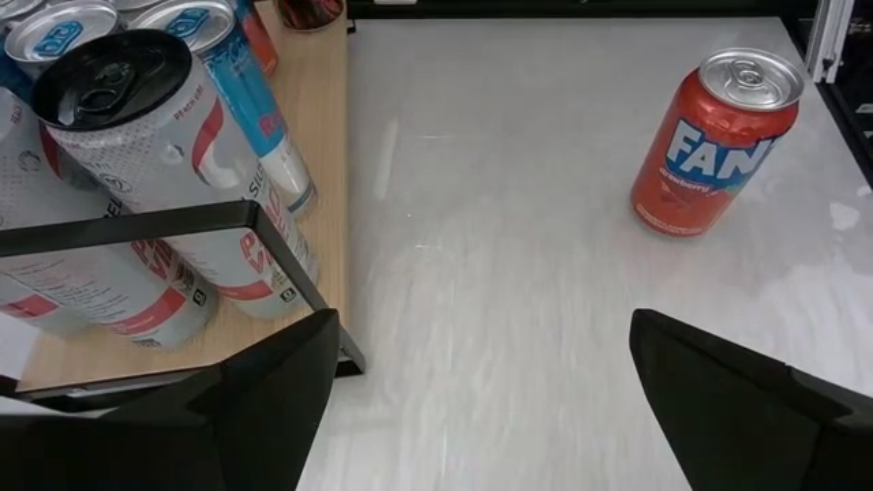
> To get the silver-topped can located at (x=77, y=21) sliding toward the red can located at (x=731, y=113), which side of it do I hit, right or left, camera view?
left
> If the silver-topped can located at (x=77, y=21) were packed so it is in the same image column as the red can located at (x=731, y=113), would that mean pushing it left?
no
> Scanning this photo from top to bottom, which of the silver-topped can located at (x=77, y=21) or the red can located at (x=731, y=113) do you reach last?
the red can
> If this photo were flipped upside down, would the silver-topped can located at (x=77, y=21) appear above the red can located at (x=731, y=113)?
no
